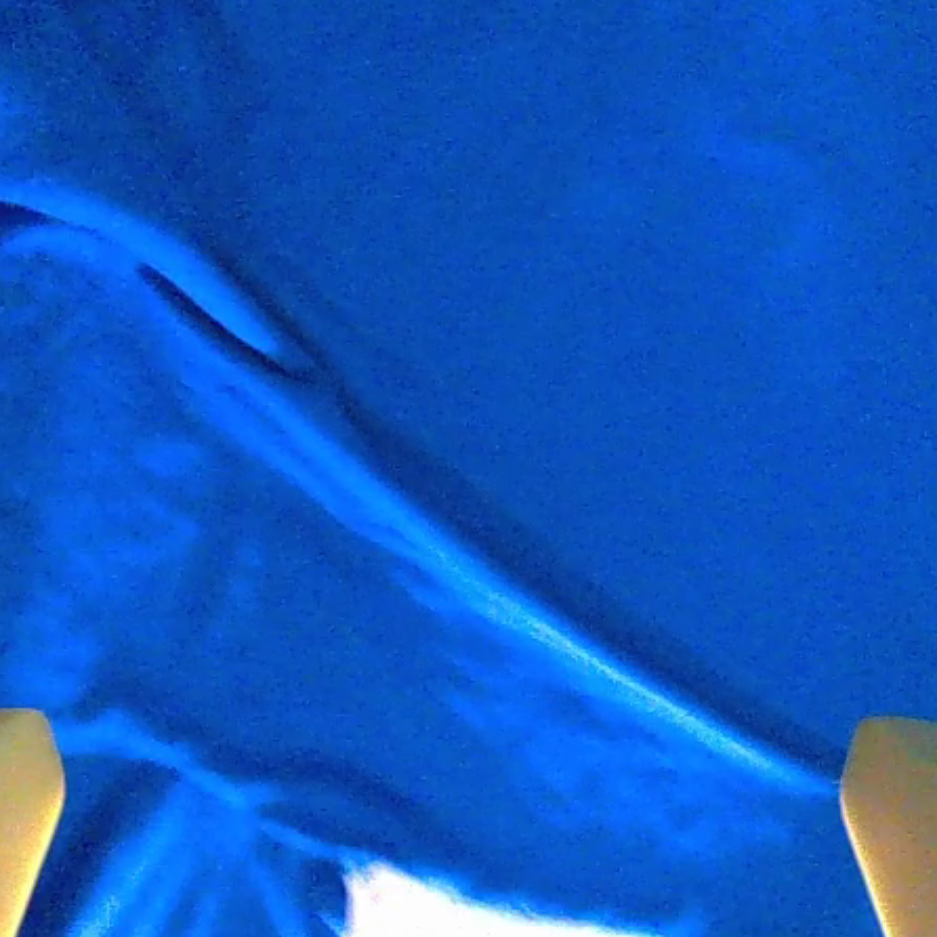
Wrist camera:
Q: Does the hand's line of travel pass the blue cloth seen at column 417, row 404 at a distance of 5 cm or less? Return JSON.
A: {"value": true}
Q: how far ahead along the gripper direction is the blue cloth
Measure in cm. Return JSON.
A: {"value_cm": 15.3}
